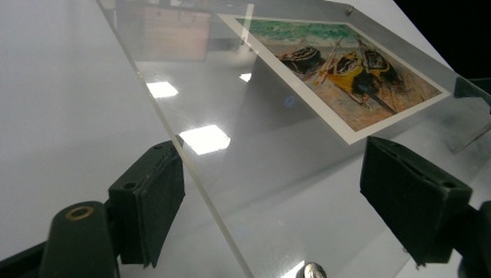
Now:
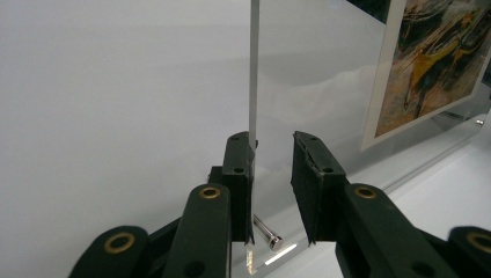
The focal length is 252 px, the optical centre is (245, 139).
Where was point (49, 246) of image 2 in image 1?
out of view
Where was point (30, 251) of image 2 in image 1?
out of view
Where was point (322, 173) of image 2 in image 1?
on the gripper
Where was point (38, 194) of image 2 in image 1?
out of view
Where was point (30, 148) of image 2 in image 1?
out of view
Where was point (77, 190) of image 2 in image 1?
out of view
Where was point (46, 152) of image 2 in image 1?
out of view
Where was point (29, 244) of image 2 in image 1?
out of view
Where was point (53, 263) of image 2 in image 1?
out of view
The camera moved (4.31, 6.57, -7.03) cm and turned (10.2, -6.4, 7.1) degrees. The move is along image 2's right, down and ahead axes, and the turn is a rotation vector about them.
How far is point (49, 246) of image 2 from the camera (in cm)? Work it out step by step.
Same point in image 1: out of view, so can't triangulate
Depth ~ 12.3 cm
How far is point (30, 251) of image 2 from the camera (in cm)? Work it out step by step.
Same point in image 1: out of view, so can't triangulate
Depth ~ 12.0 cm
